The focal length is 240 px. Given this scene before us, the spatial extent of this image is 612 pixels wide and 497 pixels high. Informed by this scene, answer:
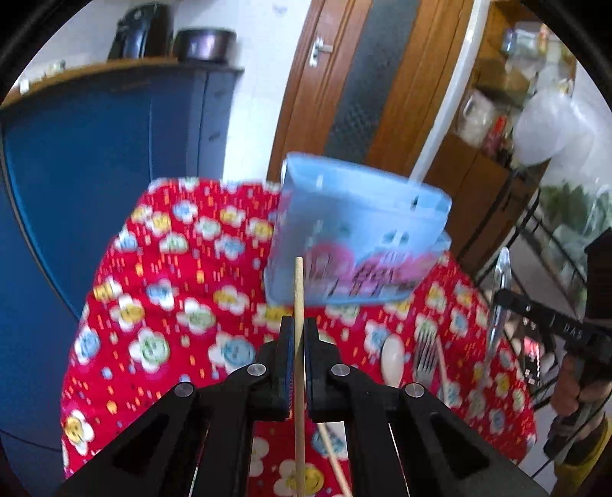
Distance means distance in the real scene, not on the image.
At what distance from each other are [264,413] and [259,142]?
57.27 inches

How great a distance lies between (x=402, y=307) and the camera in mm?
265

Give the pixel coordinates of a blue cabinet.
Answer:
(95,161)

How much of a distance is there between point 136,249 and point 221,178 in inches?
51.08

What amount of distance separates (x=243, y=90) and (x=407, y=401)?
57.39 inches

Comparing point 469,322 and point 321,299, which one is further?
point 469,322

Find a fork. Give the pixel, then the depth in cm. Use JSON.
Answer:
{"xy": [424, 352], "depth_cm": 23.2}

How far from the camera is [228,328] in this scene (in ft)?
0.671

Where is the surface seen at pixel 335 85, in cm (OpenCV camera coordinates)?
(18.3, -96.0, 101.4)

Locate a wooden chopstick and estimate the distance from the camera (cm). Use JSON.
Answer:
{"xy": [299, 291], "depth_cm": 13.5}

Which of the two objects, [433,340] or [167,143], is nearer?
[433,340]

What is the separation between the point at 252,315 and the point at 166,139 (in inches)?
29.31

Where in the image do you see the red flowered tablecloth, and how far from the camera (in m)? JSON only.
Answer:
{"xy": [164, 306], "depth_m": 0.206}

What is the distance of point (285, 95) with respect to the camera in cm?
106.1

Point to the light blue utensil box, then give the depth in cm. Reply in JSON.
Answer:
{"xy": [355, 233], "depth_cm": 18.5}

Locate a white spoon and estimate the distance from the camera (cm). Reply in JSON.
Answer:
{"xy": [393, 359], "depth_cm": 21.6}

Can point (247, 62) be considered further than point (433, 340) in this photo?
Yes

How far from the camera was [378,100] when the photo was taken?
104.9cm

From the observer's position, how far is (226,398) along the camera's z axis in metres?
0.057

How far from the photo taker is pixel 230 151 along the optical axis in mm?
1313

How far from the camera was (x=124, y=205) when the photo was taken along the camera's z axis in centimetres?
52.4

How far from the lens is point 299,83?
3.331 ft

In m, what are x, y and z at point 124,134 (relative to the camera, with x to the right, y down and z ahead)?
(-0.454, -0.327, 0.413)
